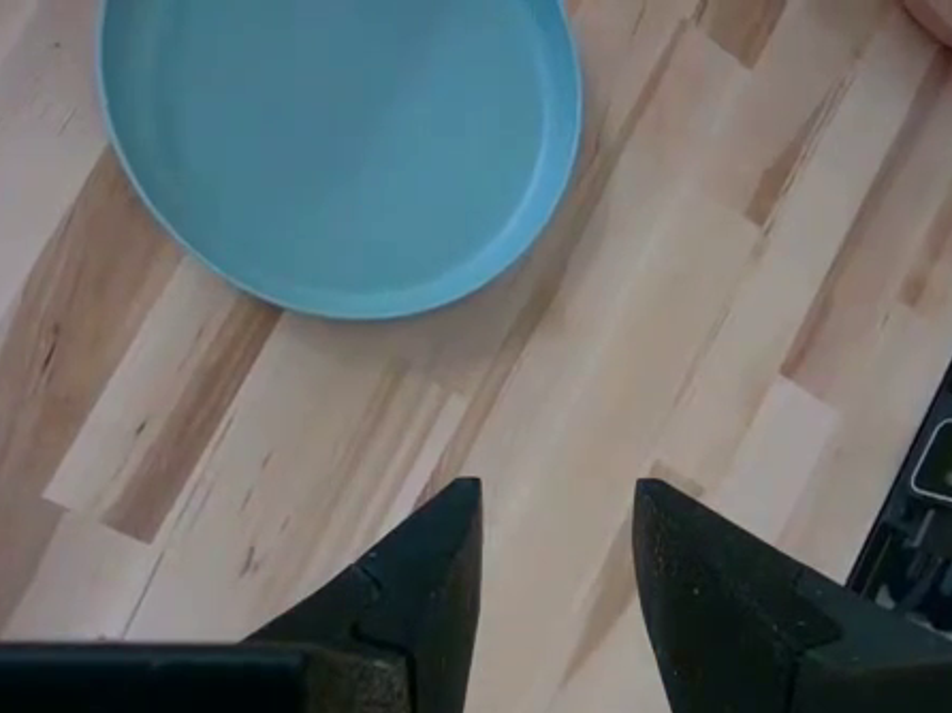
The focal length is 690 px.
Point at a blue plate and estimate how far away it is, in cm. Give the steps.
Position in the image: (344, 131)
Edges: (120, 159), (575, 159)
Size in the image = 575 - 120 = 455 px
Real size: about 17.9 cm
Depth = focal length * real size / size in the image = 690 * 17.9 / 455 = 27.1 cm
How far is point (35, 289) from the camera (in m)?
0.263
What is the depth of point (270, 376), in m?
0.287
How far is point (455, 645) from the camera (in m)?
0.078
